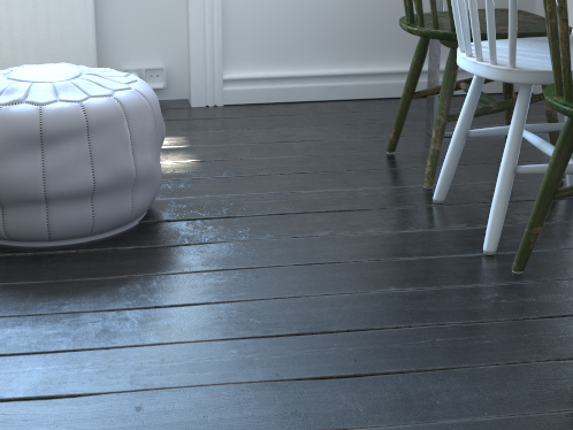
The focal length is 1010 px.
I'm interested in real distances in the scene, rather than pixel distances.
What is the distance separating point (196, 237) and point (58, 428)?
90 centimetres

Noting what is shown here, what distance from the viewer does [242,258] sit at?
2.41 meters

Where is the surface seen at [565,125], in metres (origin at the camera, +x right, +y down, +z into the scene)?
(0.59, -0.19, 2.20)

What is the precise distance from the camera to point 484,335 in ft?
6.75

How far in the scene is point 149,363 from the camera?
192 centimetres

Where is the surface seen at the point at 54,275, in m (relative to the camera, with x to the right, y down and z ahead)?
(-0.54, 0.14, 2.32)

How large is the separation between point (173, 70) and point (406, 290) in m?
1.92

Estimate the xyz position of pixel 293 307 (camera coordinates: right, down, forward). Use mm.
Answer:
(15, 196, 2163)

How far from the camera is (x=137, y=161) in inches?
98.2

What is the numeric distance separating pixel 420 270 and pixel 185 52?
6.03 ft

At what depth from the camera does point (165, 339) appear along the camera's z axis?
202cm

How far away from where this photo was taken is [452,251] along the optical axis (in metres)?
2.48

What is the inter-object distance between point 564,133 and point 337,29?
5.82 ft

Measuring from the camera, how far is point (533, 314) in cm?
215

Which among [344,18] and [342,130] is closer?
[342,130]

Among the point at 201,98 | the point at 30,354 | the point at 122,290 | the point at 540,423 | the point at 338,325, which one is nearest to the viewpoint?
the point at 540,423

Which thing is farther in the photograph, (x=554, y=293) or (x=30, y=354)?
(x=554, y=293)

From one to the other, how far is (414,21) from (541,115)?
969 millimetres

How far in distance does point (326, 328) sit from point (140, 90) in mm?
869

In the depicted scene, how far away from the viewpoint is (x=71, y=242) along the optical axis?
2.50 metres

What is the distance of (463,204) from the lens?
2795mm

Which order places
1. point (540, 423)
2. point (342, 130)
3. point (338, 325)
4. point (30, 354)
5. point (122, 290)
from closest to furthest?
point (540, 423) → point (30, 354) → point (338, 325) → point (122, 290) → point (342, 130)

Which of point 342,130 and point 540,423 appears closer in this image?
point 540,423
